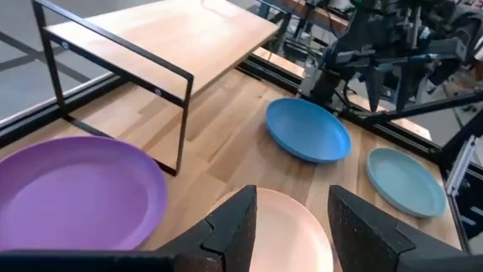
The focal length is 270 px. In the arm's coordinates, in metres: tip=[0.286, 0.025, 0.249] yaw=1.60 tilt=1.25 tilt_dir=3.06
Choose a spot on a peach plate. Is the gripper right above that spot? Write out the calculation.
Peach plate: at (287, 241)
Going straight down, the gripper lands: below the picture
Error right in the picture ≈ 0.100 m
Error up in the picture ≈ 0.153 m
Picture right, in the arm's axes = (cos(yaw), sin(yaw)) = (cos(1.60), sin(1.60)) = (-0.029, 1.000)
Picture up, in the arm's axes = (-sin(yaw), cos(yaw)) = (-1.000, -0.029)
Move = error right · picture right + error up · picture up = 0.100 · (-0.029, 1.000) + 0.153 · (-1.000, -0.029) = (-0.156, 0.096) m
Target = tip + move = (0.286, 0.025) + (-0.156, 0.096) = (0.130, 0.121) m
Distance to move = √((-0.156)² + 0.096²) = 0.183 m
Lined up (within 0.02 m)? 0.183 ≥ 0.02, so no
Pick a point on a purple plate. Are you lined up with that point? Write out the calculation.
Purple plate: at (76, 190)
Going straight down, the gripper lands: below the picture
Error right in the picture ≈ -0.191 m
Error up in the picture ≈ 0.163 m
Picture right, in the arm's axes = (cos(yaw), sin(yaw)) = (cos(1.60), sin(1.60)) = (-0.029, 1.000)
Picture up, in the arm's axes = (-sin(yaw), cos(yaw)) = (-1.000, -0.029)
Move = error right · picture right + error up · picture up = -0.191 · (-0.029, 1.000) + 0.163 · (-1.000, -0.029) = (-0.157, -0.196) m
Target = tip + move = (0.286, 0.025) + (-0.157, -0.196) = (0.129, -0.171) m
Distance to move = √((-0.157)² + (-0.196)²) = 0.251 m
Lined up (within 0.02 m)? 0.251 ≥ 0.02, so no
